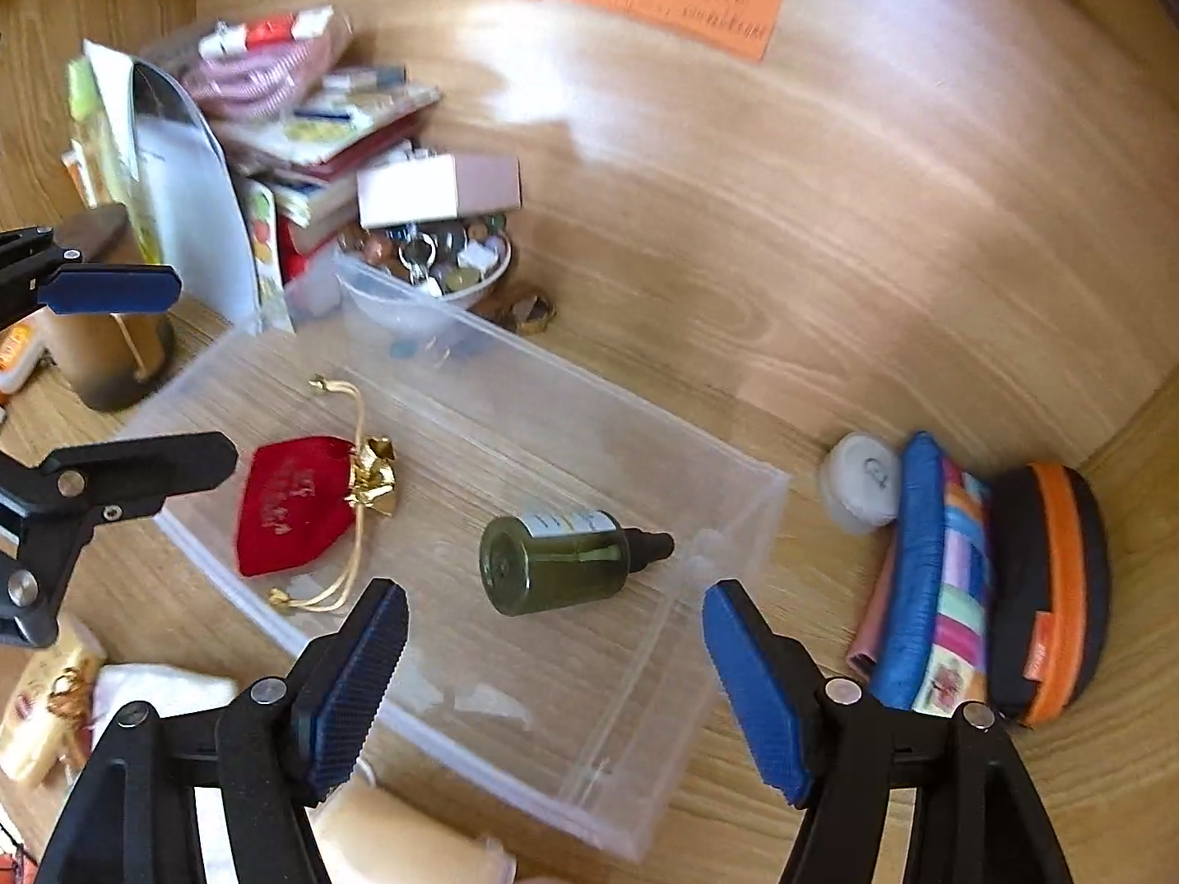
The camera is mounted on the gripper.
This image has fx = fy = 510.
To slide the dark green dropper bottle at (560, 562) away from the blue patchwork pouch at (930, 582), which way do I push it, left or right, from the camera's view?
=> left
If an object sitting exactly at the photo's centre swapped places with the small white round case at (861, 482), which way would that object move, left or right?
=> right
To drag a cursor across this photo from the blue patchwork pouch at (930, 582) to the cream-coloured roll at (404, 869), which way would you move the mouse, right or left?
=> left
For which would a laser rangefinder at the camera measure a shorter light flight time: the cream-coloured roll at (404, 869) or the dark green dropper bottle at (560, 562)?
=> the cream-coloured roll
